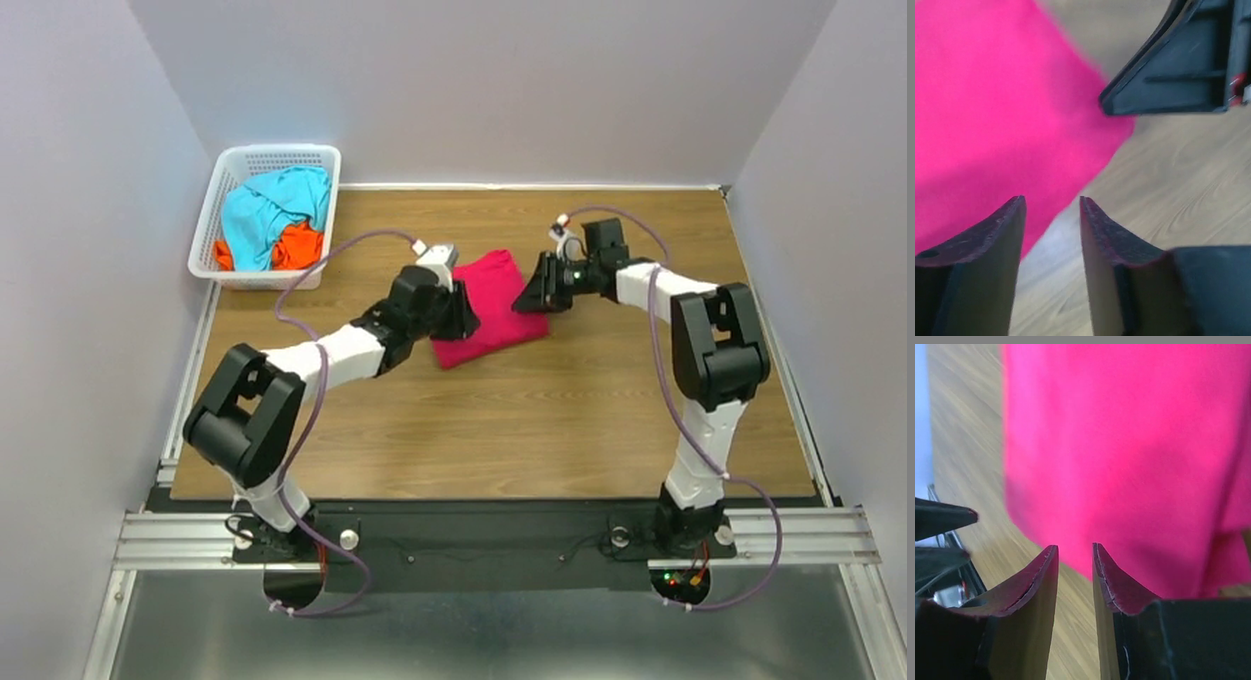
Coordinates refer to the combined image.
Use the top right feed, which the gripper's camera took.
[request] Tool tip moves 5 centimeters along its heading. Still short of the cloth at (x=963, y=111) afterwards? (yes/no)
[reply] Yes.
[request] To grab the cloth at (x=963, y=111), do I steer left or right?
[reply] left
